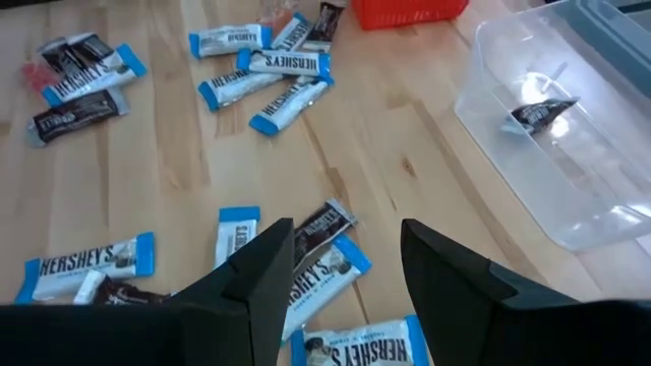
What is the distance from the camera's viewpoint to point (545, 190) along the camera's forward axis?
0.824 feet

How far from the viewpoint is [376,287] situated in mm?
246

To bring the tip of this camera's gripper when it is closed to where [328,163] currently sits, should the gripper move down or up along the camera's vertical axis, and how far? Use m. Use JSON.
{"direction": "up", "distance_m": 0.035}

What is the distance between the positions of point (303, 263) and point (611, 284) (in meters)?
0.233

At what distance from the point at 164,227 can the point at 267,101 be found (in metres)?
0.154

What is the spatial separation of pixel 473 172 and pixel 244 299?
281 mm

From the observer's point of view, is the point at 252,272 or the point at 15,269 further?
the point at 15,269

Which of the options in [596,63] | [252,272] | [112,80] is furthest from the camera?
[596,63]

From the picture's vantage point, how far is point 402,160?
0.302 meters

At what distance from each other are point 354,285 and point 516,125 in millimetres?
174

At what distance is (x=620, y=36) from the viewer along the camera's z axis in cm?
35.6

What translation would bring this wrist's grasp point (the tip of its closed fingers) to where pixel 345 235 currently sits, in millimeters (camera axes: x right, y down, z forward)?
(6, 24, 150)

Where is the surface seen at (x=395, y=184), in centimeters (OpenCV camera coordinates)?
(6.2, 0.3, 29.0)

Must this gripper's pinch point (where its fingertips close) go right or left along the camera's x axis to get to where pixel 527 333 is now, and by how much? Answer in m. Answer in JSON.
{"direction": "right", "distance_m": 0.021}

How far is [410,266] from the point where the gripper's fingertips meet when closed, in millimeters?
21

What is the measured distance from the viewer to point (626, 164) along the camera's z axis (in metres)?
0.300

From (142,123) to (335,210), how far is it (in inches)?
8.25

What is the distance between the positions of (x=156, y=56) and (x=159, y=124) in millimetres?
101

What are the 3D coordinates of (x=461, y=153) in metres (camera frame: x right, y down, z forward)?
(0.127, -0.026, 0.306)

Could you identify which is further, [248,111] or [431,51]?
[431,51]

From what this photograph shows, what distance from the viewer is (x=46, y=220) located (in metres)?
0.271

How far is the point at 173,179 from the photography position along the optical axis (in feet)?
0.955

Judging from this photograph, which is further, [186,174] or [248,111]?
[248,111]

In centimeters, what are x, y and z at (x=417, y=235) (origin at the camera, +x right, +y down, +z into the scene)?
(2.5, 1.5, 9.0)

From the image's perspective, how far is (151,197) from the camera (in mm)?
282

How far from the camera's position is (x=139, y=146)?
30.8 centimetres

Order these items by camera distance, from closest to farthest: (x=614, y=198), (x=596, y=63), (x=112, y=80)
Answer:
(x=614, y=198) < (x=112, y=80) < (x=596, y=63)
